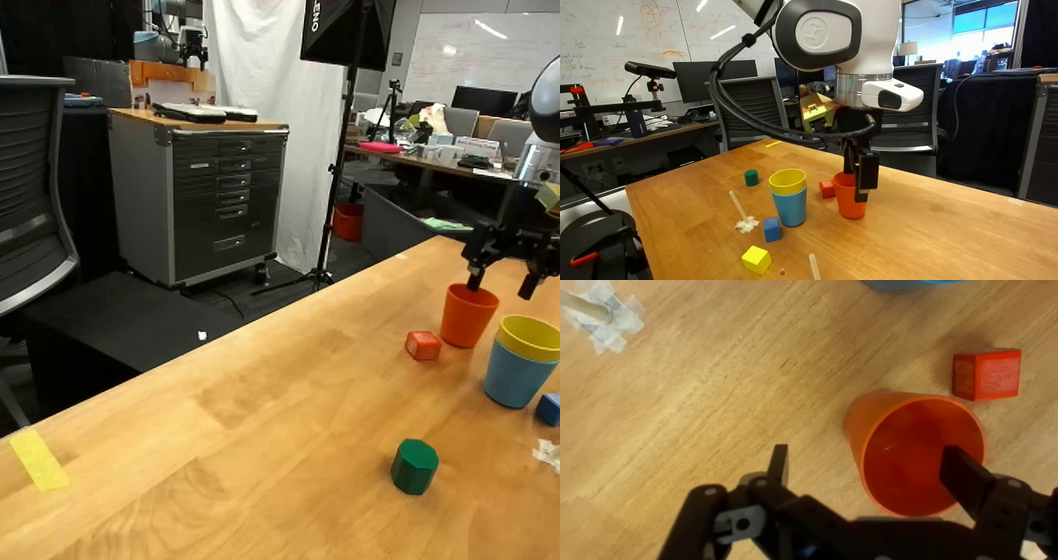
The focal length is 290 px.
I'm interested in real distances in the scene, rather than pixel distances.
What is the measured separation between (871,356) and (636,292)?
18.1cm

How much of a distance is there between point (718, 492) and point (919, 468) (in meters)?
0.162

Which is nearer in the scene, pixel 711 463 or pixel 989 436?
pixel 711 463

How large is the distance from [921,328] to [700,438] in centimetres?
20.2

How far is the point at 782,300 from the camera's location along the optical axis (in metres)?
0.215

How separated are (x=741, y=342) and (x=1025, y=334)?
0.775 feet

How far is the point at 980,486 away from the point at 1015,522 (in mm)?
42

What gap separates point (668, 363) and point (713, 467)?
9.1cm

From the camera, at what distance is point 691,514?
0.095 metres

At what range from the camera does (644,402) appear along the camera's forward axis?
224mm

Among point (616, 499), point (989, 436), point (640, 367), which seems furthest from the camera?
point (989, 436)

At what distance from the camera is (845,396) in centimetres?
24.0

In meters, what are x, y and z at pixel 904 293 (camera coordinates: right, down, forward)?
(0.074, -0.100, 0.223)

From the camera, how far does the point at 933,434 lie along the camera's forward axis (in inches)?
8.52

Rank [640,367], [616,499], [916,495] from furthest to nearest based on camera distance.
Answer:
[616,499], [640,367], [916,495]

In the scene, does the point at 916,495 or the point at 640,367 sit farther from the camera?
the point at 640,367

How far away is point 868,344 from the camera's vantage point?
0.757 feet

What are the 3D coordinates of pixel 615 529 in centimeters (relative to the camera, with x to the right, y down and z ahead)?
(-17.0, 9.5, 25.1)

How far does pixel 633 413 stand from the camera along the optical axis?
0.741 ft

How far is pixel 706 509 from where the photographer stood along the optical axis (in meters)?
0.097

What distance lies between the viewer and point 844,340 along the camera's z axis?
0.228 m

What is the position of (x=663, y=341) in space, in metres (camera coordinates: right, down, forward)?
(-0.110, -0.060, 0.214)

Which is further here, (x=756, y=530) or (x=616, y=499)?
(x=616, y=499)
